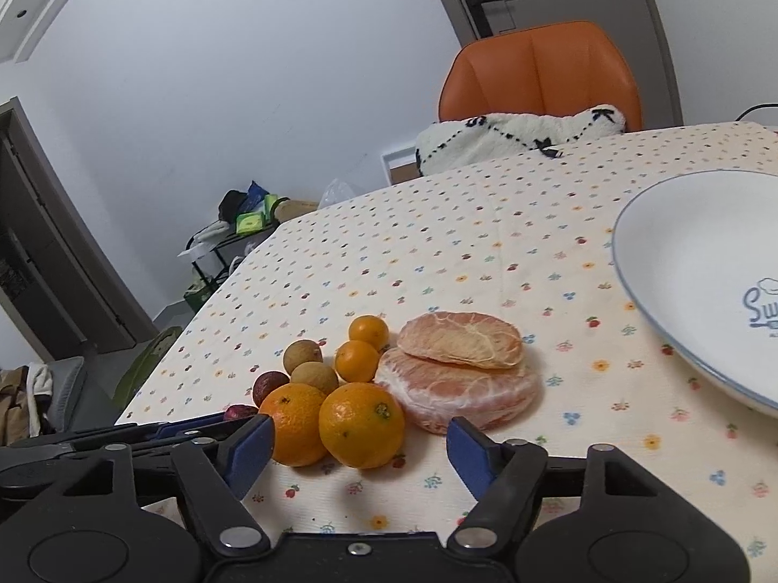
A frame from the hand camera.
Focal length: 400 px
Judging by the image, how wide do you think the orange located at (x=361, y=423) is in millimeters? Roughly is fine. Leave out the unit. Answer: 37
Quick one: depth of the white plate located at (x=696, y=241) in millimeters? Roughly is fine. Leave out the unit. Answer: 176
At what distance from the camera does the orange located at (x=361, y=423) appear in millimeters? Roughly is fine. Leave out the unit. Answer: 164
